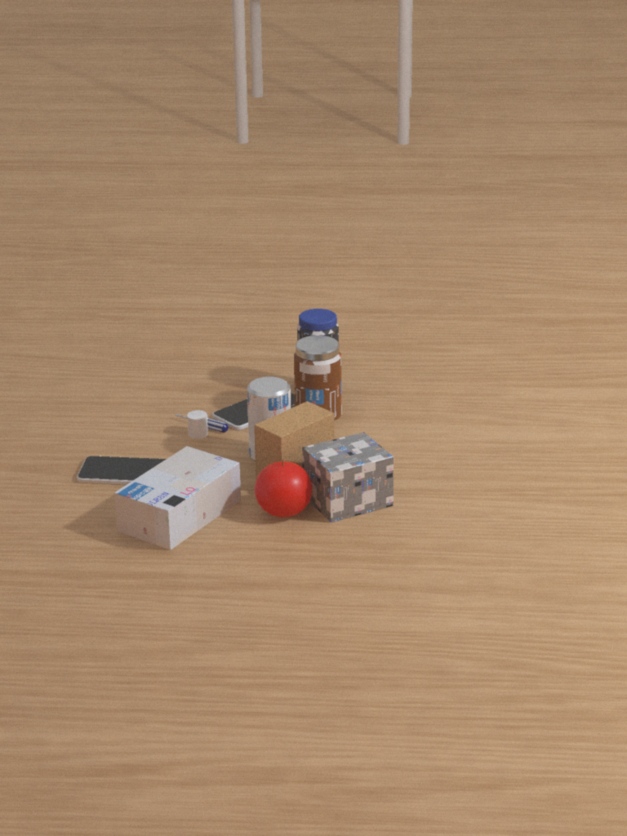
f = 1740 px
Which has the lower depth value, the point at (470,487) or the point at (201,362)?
The point at (470,487)
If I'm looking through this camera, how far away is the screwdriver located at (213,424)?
2.77 m
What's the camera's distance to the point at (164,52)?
4.84 m
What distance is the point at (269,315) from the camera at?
3.19 m
